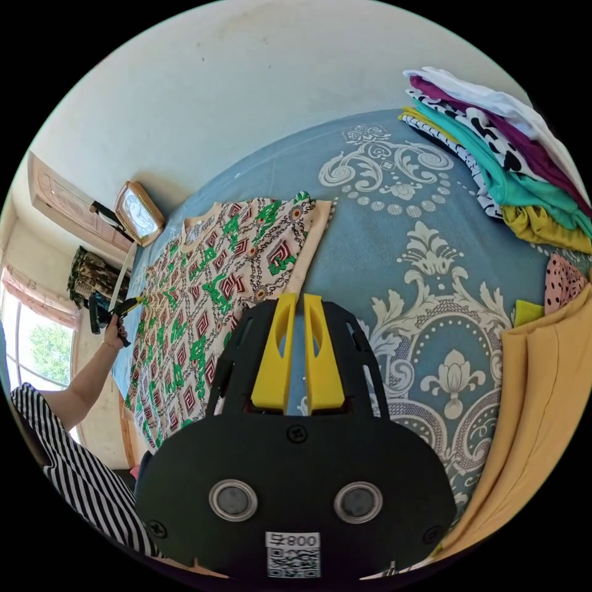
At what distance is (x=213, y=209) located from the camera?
48.4 cm

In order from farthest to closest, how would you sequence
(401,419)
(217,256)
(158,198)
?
1. (158,198)
2. (217,256)
3. (401,419)

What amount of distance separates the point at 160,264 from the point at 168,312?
0.314m

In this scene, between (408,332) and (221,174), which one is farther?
(221,174)

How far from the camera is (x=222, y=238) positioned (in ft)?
1.285

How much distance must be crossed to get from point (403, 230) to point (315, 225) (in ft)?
0.436

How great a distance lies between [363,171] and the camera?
0.846 ft

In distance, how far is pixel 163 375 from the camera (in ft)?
1.179

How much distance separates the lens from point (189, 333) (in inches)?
13.41

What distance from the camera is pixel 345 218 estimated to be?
9.58 inches

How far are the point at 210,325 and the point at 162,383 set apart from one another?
0.265m

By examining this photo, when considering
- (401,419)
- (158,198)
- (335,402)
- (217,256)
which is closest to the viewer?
(335,402)

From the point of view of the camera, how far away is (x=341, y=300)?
205 mm

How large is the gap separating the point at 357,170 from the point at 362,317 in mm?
285

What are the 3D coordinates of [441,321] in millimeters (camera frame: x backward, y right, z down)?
(-143, 154, 21)

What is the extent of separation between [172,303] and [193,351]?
211 mm

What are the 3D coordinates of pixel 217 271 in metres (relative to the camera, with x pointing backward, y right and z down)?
(-0.356, -0.169, -0.067)

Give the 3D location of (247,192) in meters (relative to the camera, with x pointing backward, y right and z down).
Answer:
(-0.421, -0.133, -0.306)

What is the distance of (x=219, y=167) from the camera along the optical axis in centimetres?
61.0

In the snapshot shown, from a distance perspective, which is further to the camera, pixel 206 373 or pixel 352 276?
pixel 206 373

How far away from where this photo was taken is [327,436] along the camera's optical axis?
0.044m

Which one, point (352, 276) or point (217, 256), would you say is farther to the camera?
point (217, 256)

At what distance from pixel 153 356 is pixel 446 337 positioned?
2.217 ft
